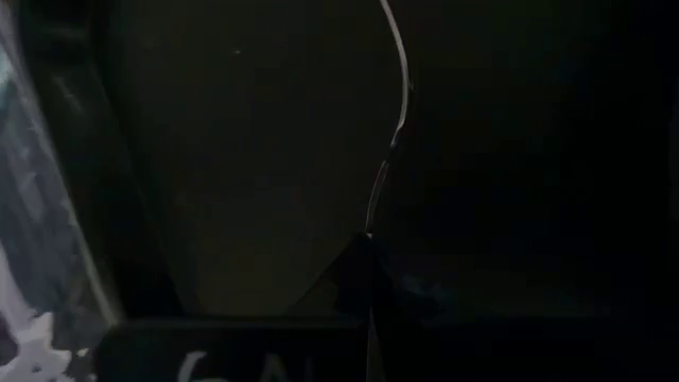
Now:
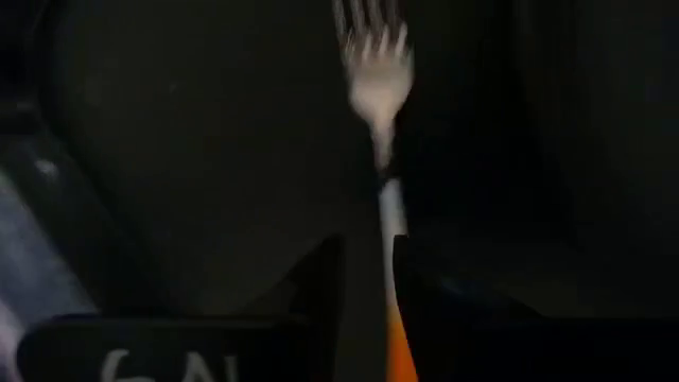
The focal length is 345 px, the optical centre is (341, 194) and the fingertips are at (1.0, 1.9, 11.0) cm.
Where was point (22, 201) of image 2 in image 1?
[48, 133]
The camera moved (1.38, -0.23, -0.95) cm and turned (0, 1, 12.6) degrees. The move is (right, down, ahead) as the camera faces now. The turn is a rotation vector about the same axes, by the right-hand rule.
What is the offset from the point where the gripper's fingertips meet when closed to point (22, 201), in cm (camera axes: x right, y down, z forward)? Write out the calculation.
In image 1: (48, 133)
Lens distortion: small
With the camera's turn undone = (48, 133) rotated by (0, -1, -12.6) degrees = (31, 199)
Disparity in x = 31 - 22 = 9 px, too small to triangulate
Depth by eye ~ 18.0 cm
Right of the camera ~ -16.9 cm
Down from the camera ~ 0.4 cm
From the fingertips = (right, down, depth) - fingertips = (-16.9, 0.4, 18.0) - (1.0, 1.9, 11.0) = (-17.9, -1.5, 7.0) cm
If I closed now, would that point be between the fingertips? no
